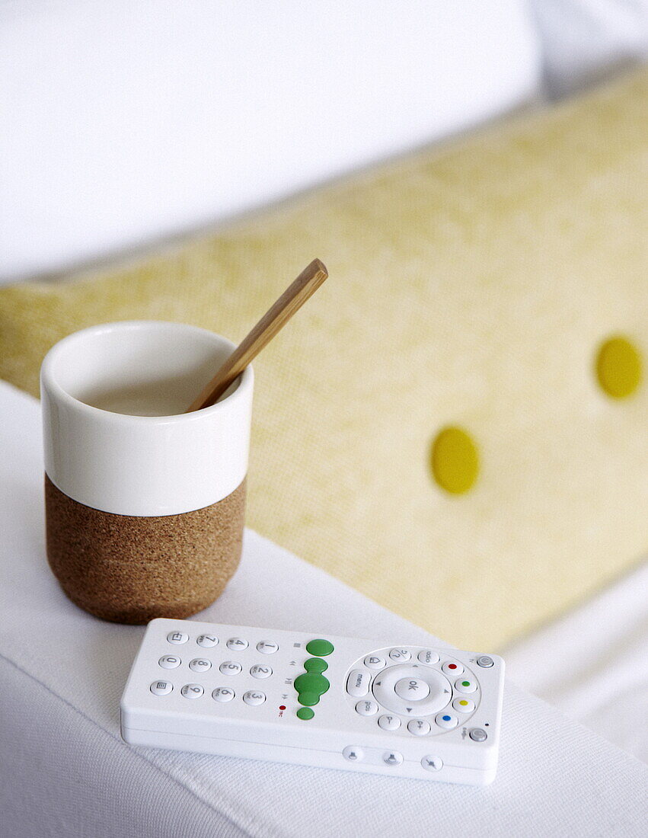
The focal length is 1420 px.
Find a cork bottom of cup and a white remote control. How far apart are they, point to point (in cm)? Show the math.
Cork bottom of cup: at (142, 556), depth ≈ 57.0 cm
White remote control: at (316, 700), depth ≈ 53.3 cm
Gap across the image ≈ 8.6 cm
Depth gap = 57.0 − 53.3 = 3.7 cm
Total distance = √(gap across the image² + depth gap²) = √(8.6² + 3.7²) = 9.4 cm
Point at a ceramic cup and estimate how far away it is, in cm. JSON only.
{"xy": [143, 469], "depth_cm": 54.9}
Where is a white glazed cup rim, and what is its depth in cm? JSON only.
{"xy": [135, 327], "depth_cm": 59.4}
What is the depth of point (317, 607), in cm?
60.8
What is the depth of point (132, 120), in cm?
78.8
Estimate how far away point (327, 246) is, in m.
0.801
